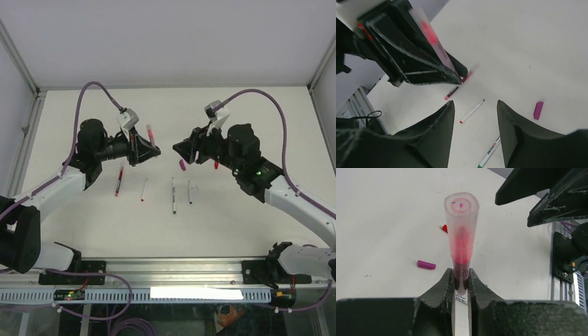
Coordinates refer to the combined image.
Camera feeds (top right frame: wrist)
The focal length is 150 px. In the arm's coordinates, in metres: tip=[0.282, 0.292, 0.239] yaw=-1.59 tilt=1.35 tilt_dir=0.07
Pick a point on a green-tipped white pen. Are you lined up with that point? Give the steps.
Green-tipped white pen: at (490, 152)
Spot straight below the gripper: (515, 134)
Gap right in the image ≈ -0.058 m
Gap up in the image ≈ -0.036 m
Image right, in the arm's axes = (cos(yaw), sin(yaw)) = (cos(-1.59), sin(-1.59)) = (-0.019, -1.000)
Image up, in the arm's axes = (-sin(yaw), cos(yaw)) = (1.000, -0.019)
Move = gap right · image right + gap up · image up = -0.058 · (-0.019, -1.000) + (-0.036) · (1.000, -0.019) = (-0.035, 0.059) m
Goal = tip + move = (0.282, 0.292) + (-0.035, 0.059) = (0.247, 0.351) m
Length of the move = √((-0.035)² + 0.059²) = 0.069 m
Lined up (within 0.02 m)? 0.069 ≥ 0.02, so no
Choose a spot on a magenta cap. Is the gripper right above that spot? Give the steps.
Magenta cap: at (538, 110)
Spot straight below the gripper: (515, 134)
Gap right in the image ≈ 0.057 m
Gap up in the image ≈ 0.047 m
Image right, in the arm's axes = (cos(yaw), sin(yaw)) = (cos(-1.59), sin(-1.59)) = (-0.019, -1.000)
Image up, in the arm's axes = (-sin(yaw), cos(yaw)) = (1.000, -0.019)
Move = gap right · image right + gap up · image up = 0.057 · (-0.019, -1.000) + 0.047 · (1.000, -0.019) = (0.046, -0.058) m
Goal = tip + move = (0.282, 0.292) + (0.046, -0.058) = (0.328, 0.234) m
Length of the move = √(0.046² + (-0.058)²) = 0.074 m
Lined up (within 0.02 m)? 0.074 ≥ 0.02, so no
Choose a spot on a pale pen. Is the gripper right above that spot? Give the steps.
Pale pen: at (472, 110)
Spot straight below the gripper: (515, 134)
Gap right in the image ≈ -0.103 m
Gap up in the image ≈ 0.066 m
Image right, in the arm's axes = (cos(yaw), sin(yaw)) = (cos(-1.59), sin(-1.59)) = (-0.019, -1.000)
Image up, in the arm's axes = (-sin(yaw), cos(yaw)) = (1.000, -0.019)
Move = gap right · image right + gap up · image up = -0.103 · (-0.019, -1.000) + 0.066 · (1.000, -0.019) = (0.068, 0.102) m
Goal = tip + move = (0.282, 0.292) + (0.068, 0.102) = (0.350, 0.394) m
Length of the move = √(0.068² + 0.102²) = 0.123 m
Lined up (within 0.02 m)? 0.123 ≥ 0.02, so no
